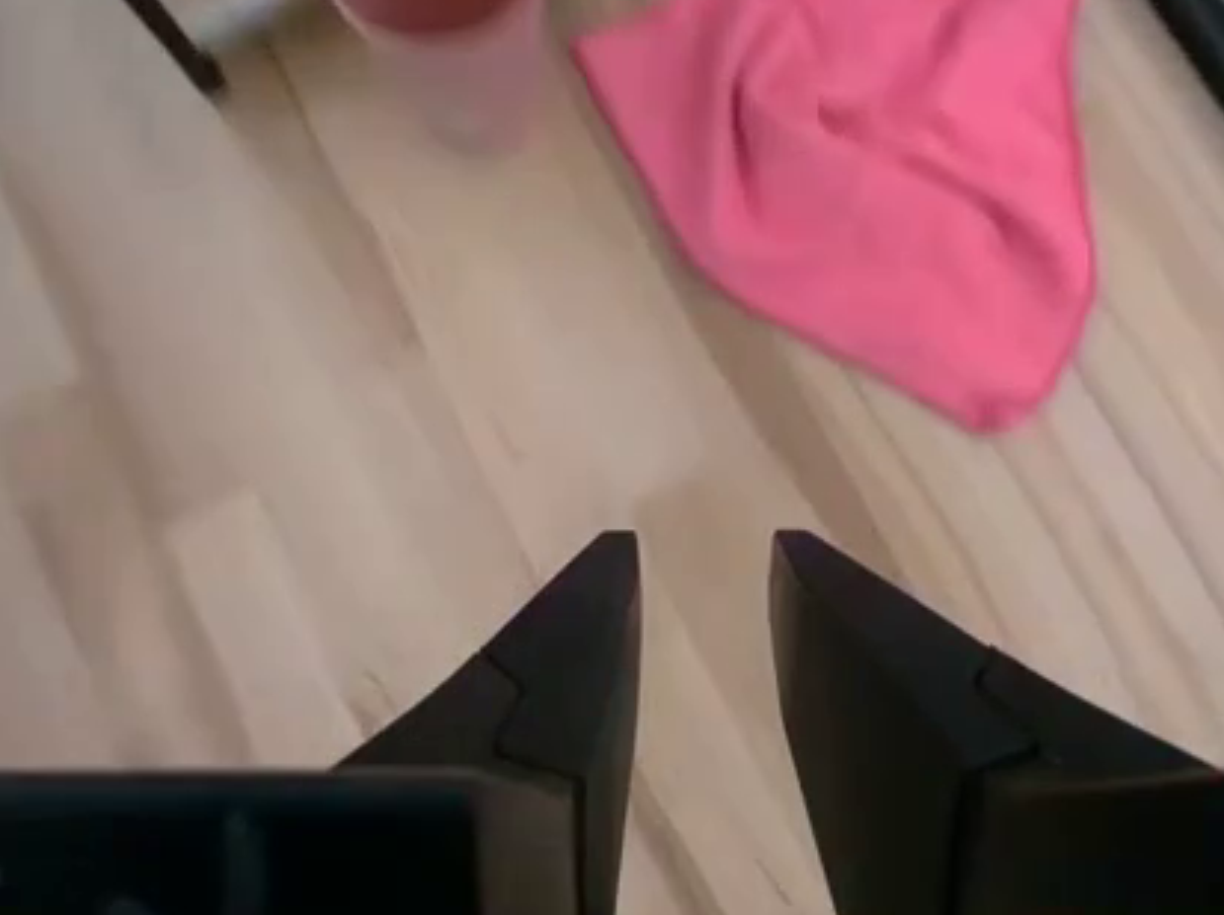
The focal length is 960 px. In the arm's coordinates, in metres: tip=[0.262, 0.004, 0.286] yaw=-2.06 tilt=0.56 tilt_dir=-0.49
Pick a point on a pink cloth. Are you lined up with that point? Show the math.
Pink cloth: at (872, 134)
Where the gripper would land: (652, 595)
Error right in the image: about 0.100 m
Error up in the image: about 0.205 m
Image right, in the arm's axes = (cos(yaw), sin(yaw)) = (cos(-2.06), sin(-2.06)) = (-0.470, -0.883)
Image up, in the arm's axes = (-sin(yaw), cos(yaw)) = (0.883, -0.470)
Move = error right * image right + error up * image up = 0.100 * (-0.470, -0.883) + 0.205 * (0.883, -0.470) = (0.134, -0.185) m
Goal = tip + move = (0.262, 0.004) + (0.134, -0.185) = (0.396, -0.181) m
Distance to move = sqrt(0.134^2 + (-0.185)^2) = 0.228 m
Lined up (within 0.02 m)? 0.228 >= 0.02, so no
